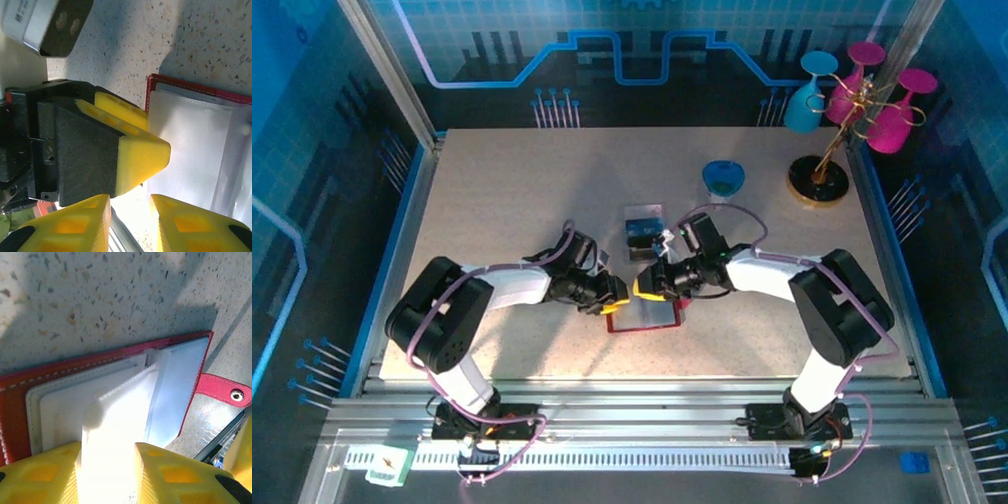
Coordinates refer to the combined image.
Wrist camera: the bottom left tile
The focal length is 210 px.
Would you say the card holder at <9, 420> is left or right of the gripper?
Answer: left
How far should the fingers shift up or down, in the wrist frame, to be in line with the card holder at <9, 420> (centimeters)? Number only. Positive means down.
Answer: -3.0
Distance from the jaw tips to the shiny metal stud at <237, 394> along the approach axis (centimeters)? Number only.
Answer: 8.0
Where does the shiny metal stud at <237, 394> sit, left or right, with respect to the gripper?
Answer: right
